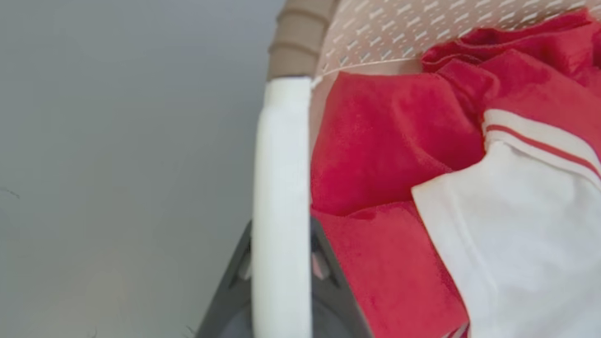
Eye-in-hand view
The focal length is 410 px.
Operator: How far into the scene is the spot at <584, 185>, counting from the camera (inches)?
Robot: Around 6.7 in.
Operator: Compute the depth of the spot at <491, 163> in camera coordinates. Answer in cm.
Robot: Around 16.3 cm.
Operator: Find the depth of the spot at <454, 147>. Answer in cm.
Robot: Around 17.6 cm.
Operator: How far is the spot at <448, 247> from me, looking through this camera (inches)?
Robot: Around 6.6 in.
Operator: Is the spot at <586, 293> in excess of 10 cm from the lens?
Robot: Yep.
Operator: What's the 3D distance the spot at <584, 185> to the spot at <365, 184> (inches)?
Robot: Around 3.5 in.
